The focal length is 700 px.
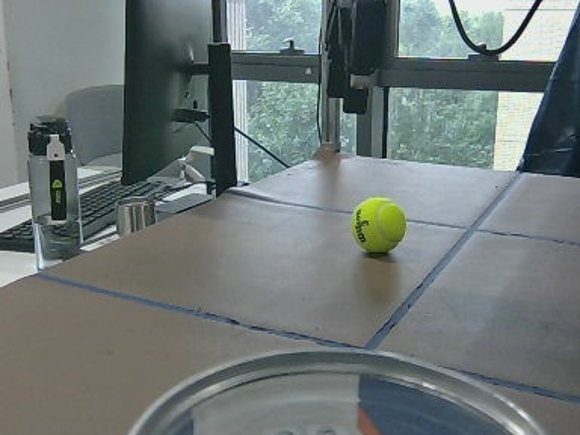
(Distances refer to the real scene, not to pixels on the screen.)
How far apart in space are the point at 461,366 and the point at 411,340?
5.9cm

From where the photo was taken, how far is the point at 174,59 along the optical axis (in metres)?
1.177

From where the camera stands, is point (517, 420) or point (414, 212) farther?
point (414, 212)

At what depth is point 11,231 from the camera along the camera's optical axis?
1.239m

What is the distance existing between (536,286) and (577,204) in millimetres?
376

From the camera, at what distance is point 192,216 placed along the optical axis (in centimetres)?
101.5

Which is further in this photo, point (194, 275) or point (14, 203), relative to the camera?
point (14, 203)

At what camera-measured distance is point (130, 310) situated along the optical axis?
69.9cm

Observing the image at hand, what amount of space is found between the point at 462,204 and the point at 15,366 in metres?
0.707

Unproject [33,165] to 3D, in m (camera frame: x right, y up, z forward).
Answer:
(-0.366, 0.075, 1.012)

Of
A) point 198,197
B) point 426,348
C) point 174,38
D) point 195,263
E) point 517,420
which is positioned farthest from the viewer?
point 198,197

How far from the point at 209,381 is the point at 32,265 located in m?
1.016

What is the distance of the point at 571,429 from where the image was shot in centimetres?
49.7

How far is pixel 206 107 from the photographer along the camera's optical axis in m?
1.324

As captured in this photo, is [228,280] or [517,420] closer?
[517,420]

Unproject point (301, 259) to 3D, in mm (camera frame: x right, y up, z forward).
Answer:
(14, -50, 843)

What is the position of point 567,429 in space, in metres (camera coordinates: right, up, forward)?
(0.196, -0.150, 0.497)

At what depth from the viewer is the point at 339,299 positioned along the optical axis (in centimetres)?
72.6

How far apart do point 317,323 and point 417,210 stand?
42.8cm

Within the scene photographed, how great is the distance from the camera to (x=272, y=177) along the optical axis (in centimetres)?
126.1

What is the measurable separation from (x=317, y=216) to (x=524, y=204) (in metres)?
0.328

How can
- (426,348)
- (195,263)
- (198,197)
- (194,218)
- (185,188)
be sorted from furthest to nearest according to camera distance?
(185,188) → (198,197) → (194,218) → (195,263) → (426,348)

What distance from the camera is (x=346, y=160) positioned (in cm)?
140.3
